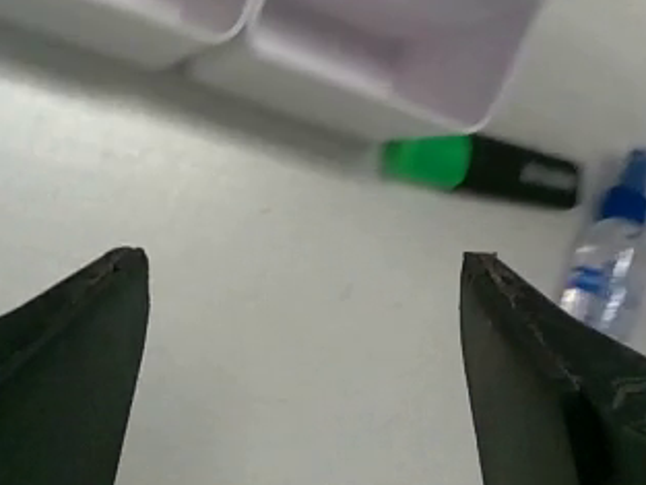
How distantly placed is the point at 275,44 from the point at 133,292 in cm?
20.2

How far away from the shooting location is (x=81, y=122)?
292mm

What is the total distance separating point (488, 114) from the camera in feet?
0.912

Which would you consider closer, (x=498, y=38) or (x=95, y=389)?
(x=95, y=389)

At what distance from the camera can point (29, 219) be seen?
28.5 centimetres

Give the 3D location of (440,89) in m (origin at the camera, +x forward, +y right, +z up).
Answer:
(0.309, 0.045, 0.059)

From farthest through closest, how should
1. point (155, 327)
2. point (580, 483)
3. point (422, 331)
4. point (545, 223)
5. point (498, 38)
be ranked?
point (545, 223) > point (422, 331) > point (155, 327) > point (498, 38) > point (580, 483)

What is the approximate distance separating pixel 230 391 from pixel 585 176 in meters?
0.206

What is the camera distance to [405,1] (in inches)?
11.40

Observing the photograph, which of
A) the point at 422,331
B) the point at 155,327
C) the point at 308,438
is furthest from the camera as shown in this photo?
the point at 422,331

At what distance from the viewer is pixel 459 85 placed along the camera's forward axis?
0.979ft

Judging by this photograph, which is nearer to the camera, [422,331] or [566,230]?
[422,331]

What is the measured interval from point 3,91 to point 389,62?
0.156 meters

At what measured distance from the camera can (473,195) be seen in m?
0.371

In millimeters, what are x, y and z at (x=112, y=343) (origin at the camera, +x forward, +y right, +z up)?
(129, -33, -16)

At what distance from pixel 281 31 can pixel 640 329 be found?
0.243 meters

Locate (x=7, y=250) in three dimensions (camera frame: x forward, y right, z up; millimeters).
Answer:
(282, -109, -3)

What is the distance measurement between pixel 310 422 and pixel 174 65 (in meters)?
0.153

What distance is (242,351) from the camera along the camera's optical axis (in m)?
0.323

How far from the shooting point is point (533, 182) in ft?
1.210

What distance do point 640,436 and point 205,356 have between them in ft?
0.856

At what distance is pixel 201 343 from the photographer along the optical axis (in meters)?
0.315

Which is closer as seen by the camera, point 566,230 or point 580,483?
point 580,483
